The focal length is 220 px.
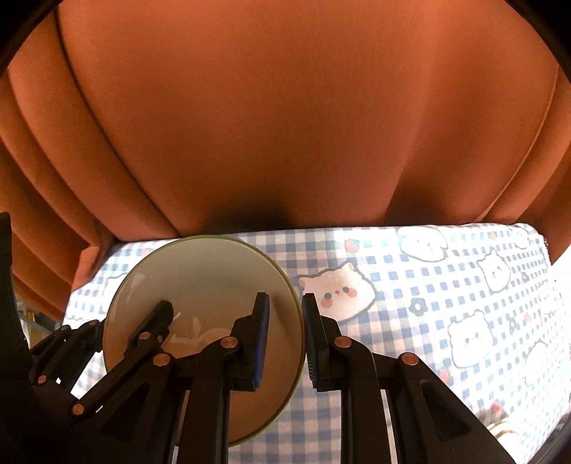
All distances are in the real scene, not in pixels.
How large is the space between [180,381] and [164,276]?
87 millimetres

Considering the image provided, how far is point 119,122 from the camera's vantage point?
15.9cm

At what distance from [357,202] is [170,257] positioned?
25.8 cm

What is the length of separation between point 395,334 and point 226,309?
21.7cm

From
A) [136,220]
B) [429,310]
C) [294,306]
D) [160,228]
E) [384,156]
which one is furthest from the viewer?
[160,228]

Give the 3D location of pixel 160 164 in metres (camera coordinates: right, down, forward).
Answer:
(-0.148, -0.096, 0.222)

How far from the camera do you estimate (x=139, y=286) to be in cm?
12.2

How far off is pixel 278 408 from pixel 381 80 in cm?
25.8

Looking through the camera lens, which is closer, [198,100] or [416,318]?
[198,100]

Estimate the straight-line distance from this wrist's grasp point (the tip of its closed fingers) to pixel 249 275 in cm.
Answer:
2.9

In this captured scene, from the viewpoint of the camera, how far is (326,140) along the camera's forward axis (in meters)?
0.216

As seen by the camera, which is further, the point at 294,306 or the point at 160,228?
the point at 160,228

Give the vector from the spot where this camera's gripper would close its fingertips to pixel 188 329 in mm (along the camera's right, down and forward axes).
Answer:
(-71, 25, 11)

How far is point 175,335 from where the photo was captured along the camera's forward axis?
0.136 m

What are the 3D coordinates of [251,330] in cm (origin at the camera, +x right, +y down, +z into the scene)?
(-1.3, 3.6, 8.6)

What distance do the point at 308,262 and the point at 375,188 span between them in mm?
141

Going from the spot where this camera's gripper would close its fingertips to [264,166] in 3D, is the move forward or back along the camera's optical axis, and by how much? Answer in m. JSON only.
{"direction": "forward", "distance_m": 0.117}

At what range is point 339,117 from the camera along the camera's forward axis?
0.190 m

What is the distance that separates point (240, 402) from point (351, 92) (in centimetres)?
26.0

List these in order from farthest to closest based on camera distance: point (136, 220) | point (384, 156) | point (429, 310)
point (136, 220) → point (429, 310) → point (384, 156)

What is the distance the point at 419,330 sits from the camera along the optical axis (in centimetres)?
23.7

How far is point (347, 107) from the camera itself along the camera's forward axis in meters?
0.179

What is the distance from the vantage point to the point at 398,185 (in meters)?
0.272

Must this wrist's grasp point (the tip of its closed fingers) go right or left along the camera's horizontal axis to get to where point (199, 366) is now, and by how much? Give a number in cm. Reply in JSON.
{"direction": "left", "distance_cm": 3.0}

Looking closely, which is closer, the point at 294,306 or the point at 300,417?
the point at 294,306

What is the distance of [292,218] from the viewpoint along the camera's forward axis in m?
0.331

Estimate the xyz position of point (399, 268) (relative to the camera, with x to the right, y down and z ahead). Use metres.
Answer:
(0.173, 0.036, 0.295)
